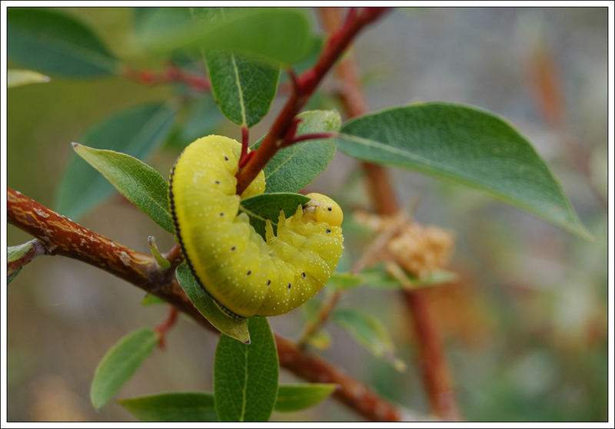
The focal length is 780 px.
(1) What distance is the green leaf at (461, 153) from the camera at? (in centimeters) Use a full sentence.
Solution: Looking through the camera, the green leaf at (461, 153) is about 9.5cm away.
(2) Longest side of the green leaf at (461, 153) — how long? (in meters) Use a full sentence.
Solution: The length of the green leaf at (461, 153) is about 0.032m.
